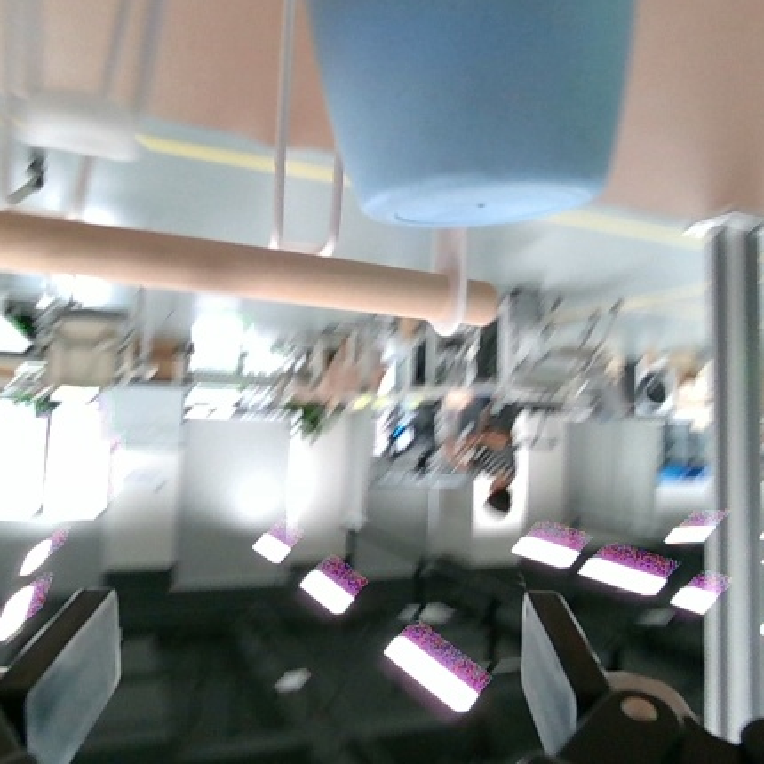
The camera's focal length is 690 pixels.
Q1. Find the cup and give the pixel.
A1. x=468, y=61

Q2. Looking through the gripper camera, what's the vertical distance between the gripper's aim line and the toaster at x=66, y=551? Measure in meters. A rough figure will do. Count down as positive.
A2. Toaster not visible

Q3. My fingers vs the dowel at x=134, y=251: how far apart, left to right? Measure in meters. A rough figure will do. Positive means right.
A3. -0.05

